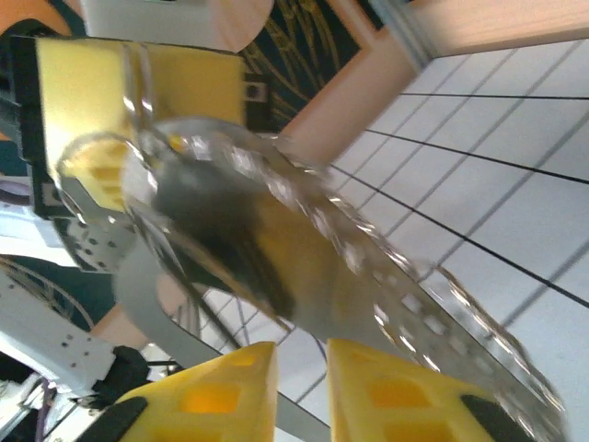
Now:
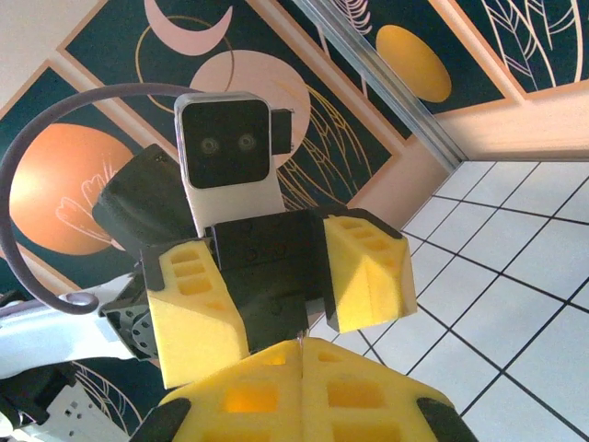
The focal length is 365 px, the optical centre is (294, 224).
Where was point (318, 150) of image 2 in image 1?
[283, 35]
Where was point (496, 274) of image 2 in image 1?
[463, 156]
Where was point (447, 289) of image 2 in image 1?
[413, 175]
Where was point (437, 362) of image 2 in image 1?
[399, 240]
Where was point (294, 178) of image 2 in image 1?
[256, 65]
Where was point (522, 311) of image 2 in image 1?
[488, 185]
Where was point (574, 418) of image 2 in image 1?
[531, 267]
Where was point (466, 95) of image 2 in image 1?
out of view
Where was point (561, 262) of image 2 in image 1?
[531, 137]
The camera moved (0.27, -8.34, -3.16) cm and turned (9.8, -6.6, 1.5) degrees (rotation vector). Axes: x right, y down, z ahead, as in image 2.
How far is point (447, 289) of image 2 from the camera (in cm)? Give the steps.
Same point in image 1: (413, 175)
Lens distortion: small
Without the rotation = (413, 175) rotated by (-9.8, 6.6, -1.5) degrees = (460, 233)
Disparity in y = 233 − 289 = -56 px
Pixels from centre = 233 − 224 = 9 px
Depth = (focal length × move down − pixels from centre × move ahead) / disparity = (365 × (-8.34) − 9 × (-3.16)) / (-56) = (-3044.1 − (-28.44)) / (-56) = -3015.66 / (-56) = 53.9 cm
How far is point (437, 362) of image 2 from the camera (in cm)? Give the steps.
Same point in image 1: (399, 240)
Lens distortion: small
Without the rotation = (399, 240) rotated by (-9.8, 6.6, -1.5) degrees = (451, 302)
Disparity in y = 302 − 362 = -60 px
Pixels from centre = 302 − 224 = 78 px
Depth = (focal length × move down − pixels from centre × move ahead) / disparity = (365 × (-8.34) − 78 × (-3.16)) / (-60) = (-3044.1 − (-246.48)) / (-60) = -2797.62 / (-60) = 46.6 cm
